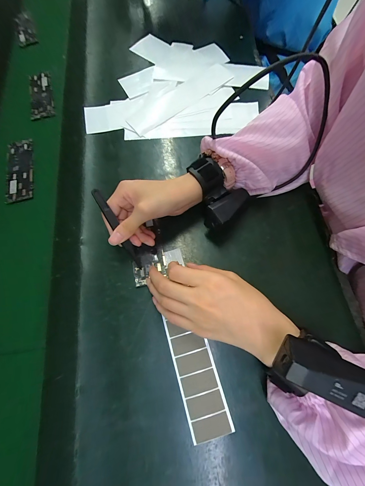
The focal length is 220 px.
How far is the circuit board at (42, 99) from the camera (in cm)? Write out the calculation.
Endpoints: (39, 73), (43, 118)
True size ~ 8.9 cm
Apparent size = sqrt((43 - 39)**2 + (118 - 73)**2) = 45 px
Distance = focal length * true size / apparent size = 220 * 8.9 / 45 = 43.5 cm
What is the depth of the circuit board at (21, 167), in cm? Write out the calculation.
Endpoints: (20, 141), (19, 202)
True size ~ 10.2 cm
Apparent size = sqrt((20 - 19)**2 + (202 - 141)**2) = 61 px
Distance = focal length * true size / apparent size = 220 * 10.2 / 61 = 36.8 cm
